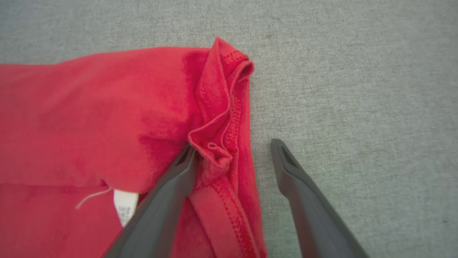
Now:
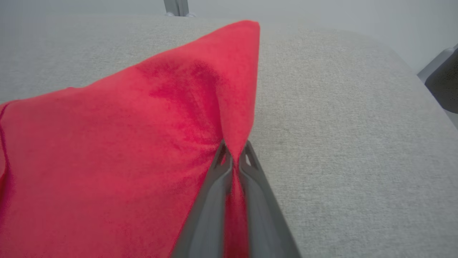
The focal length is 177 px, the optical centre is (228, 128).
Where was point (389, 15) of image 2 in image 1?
out of view
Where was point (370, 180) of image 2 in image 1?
[399, 72]
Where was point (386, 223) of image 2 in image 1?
[422, 124]
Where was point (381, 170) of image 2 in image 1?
[414, 59]
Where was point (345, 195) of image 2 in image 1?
[364, 93]
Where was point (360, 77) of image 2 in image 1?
out of view
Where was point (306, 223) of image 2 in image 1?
[308, 134]
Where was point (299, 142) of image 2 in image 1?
[295, 33]
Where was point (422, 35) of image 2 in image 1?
out of view
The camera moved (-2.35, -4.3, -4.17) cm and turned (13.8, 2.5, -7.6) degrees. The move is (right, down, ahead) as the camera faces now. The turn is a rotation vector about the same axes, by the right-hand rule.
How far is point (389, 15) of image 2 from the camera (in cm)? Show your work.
Same point in image 1: out of view, so can't triangulate
Depth by eye ≈ 52.1 cm
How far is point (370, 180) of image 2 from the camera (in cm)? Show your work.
Same point in image 1: (399, 72)
Lens distortion: too large to triangulate
Depth by eye ≈ 16.5 cm
